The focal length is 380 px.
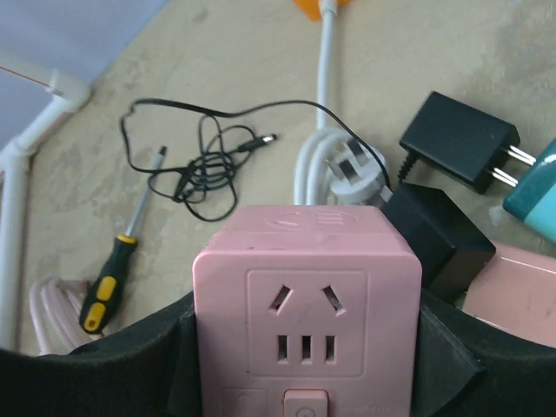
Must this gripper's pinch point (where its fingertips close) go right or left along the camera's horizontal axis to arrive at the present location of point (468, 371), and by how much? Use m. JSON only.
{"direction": "right", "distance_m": 0.022}

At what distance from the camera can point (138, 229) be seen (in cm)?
40.4

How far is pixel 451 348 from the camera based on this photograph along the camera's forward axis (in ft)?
0.245

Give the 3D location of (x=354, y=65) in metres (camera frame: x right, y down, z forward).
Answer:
(0.055, -0.102, 0.266)

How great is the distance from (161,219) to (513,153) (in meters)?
0.311

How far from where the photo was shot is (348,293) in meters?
0.092

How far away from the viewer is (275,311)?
95 millimetres

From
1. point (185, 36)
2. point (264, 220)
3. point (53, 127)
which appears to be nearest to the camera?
point (264, 220)

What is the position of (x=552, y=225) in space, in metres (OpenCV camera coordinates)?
(0.118, 0.007, 0.151)

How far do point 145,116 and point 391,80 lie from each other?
0.977 feet

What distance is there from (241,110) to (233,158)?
0.044 meters

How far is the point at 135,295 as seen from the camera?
15.11 inches

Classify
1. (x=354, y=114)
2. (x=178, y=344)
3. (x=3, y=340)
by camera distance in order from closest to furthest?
(x=178, y=344)
(x=354, y=114)
(x=3, y=340)

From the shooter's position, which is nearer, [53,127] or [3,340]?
[3,340]

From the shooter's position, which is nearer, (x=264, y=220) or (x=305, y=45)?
(x=264, y=220)

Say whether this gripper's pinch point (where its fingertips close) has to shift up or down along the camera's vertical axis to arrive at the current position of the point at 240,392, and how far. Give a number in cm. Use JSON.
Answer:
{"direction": "down", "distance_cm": 2.0}

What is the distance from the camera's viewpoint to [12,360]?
4.4cm

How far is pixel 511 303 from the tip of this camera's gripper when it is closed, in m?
0.089

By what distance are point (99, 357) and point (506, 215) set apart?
189 mm

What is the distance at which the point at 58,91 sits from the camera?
0.519 metres

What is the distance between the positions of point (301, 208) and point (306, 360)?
57mm

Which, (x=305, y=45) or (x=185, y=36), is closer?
(x=305, y=45)

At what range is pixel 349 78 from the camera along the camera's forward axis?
0.266 meters

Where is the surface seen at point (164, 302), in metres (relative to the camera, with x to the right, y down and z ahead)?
(-0.102, 0.086, 0.353)

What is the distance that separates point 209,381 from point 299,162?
5.88 inches

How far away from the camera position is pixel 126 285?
0.400 m

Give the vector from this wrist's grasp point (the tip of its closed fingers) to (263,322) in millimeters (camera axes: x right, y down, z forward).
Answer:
(-16, 0, -52)
